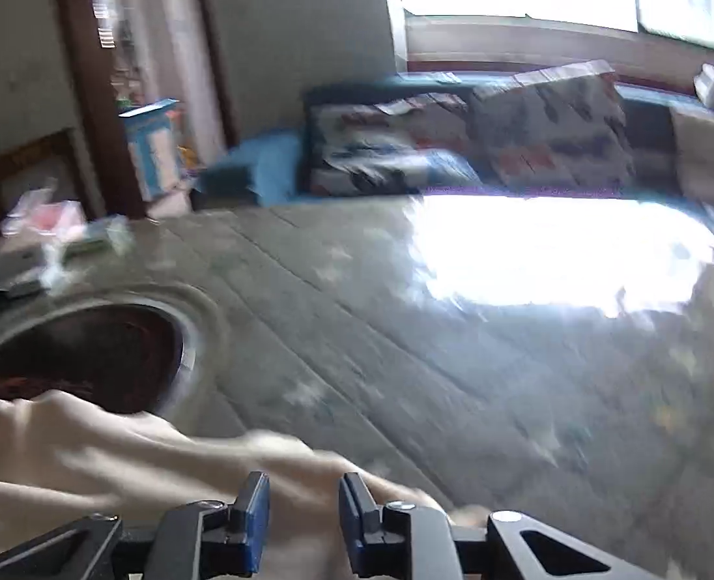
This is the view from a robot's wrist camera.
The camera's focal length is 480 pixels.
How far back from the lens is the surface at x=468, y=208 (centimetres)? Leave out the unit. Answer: 49.2
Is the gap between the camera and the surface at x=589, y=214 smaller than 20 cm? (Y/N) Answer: N
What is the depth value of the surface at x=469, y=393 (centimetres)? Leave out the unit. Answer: 24.2
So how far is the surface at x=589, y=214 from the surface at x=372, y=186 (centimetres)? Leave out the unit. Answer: 120.1
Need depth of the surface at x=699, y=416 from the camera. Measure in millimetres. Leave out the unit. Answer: 206
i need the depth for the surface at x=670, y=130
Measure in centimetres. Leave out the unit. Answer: 163.8
